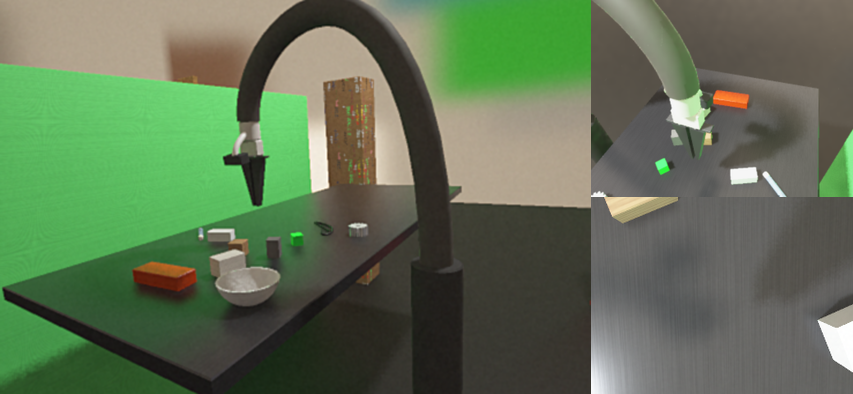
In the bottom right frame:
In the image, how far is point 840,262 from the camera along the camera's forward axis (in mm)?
213

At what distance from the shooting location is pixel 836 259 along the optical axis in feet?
0.70

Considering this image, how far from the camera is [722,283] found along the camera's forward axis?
20.5cm

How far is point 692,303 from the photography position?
0.670ft

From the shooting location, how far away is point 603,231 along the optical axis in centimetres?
19.3

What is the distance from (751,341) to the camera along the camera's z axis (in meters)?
0.21

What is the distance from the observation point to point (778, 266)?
0.21 m
